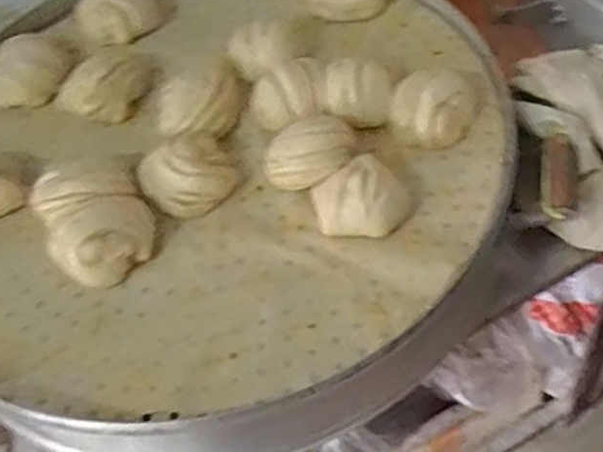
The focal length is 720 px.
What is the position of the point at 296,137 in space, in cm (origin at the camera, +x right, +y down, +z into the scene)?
(-0.4, -9.4, 76.7)

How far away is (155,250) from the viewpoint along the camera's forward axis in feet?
2.549

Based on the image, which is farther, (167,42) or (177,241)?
(167,42)

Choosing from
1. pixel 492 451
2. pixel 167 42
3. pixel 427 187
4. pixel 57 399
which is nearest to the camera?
pixel 57 399

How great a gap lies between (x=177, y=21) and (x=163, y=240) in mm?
347

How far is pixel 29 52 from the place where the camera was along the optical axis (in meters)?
0.964

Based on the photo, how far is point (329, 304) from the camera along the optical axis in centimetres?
70.6

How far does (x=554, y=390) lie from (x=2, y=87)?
0.974m

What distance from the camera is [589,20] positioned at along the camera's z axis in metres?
0.853

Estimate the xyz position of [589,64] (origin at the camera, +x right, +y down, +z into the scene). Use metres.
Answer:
(0.328, -0.184, 0.776)

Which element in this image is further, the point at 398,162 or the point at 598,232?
the point at 398,162

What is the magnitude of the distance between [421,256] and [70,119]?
461mm

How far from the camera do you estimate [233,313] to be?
71.9 centimetres

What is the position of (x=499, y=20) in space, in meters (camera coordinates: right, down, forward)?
(0.259, -0.269, 0.904)

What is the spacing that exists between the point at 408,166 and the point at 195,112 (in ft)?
0.821

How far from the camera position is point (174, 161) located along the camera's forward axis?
30.29 inches

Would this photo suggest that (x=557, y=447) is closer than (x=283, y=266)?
No

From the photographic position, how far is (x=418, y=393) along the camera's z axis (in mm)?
1136

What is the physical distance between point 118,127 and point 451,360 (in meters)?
0.610

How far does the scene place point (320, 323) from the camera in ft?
2.278

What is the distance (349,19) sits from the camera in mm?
935

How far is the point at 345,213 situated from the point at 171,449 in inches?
10.49

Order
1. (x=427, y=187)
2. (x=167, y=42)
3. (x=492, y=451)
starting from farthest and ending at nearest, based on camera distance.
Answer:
(x=492, y=451)
(x=167, y=42)
(x=427, y=187)
